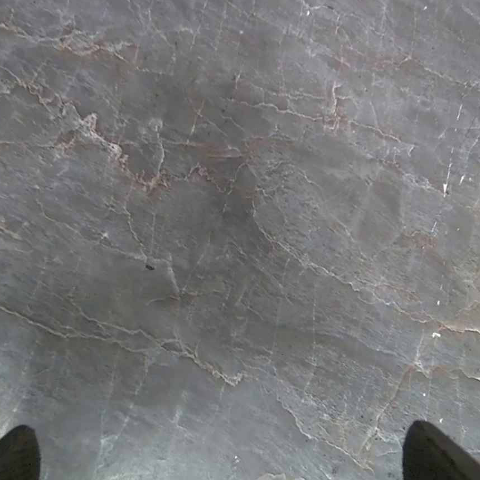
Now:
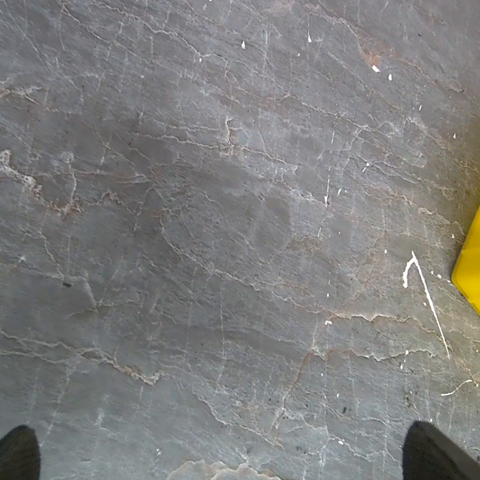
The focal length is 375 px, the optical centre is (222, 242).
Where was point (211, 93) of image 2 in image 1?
[318, 54]
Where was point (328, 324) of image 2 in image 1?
[435, 336]
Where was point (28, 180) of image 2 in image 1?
[114, 148]
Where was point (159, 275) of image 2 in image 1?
[247, 264]
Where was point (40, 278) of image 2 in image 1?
[122, 258]
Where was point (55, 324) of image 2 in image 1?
[135, 310]
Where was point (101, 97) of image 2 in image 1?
[195, 55]
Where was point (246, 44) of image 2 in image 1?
out of view
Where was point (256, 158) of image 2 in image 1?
[366, 134]
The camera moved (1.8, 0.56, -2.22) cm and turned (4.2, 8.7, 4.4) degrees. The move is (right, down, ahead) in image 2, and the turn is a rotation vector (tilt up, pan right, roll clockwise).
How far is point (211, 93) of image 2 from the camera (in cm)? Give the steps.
In image 1: (318, 54)
Lens distortion: small, but non-square pixels can throw off triangulation
Depth by eye ≈ 21.1 cm
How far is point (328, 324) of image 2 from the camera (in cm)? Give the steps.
In image 1: (435, 336)
Lens distortion: small, but non-square pixels can throw off triangulation
Depth by eye ≈ 21.4 cm
